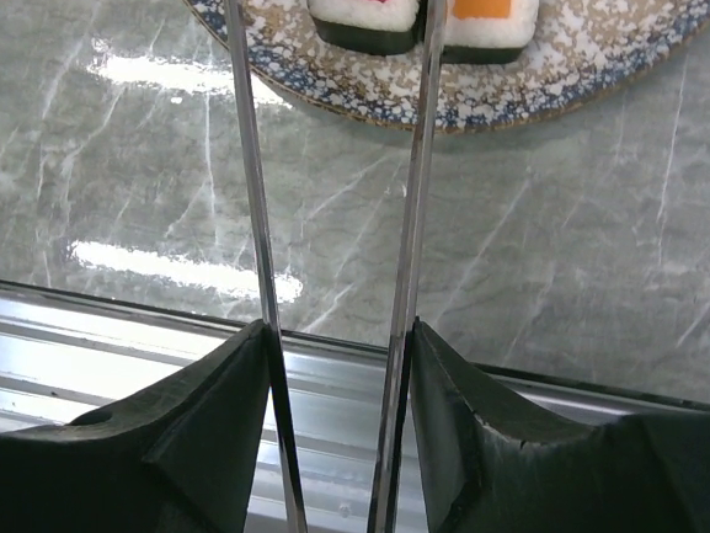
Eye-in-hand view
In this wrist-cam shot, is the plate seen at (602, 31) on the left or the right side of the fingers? right
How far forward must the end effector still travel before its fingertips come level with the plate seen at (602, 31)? about 12 centimetres
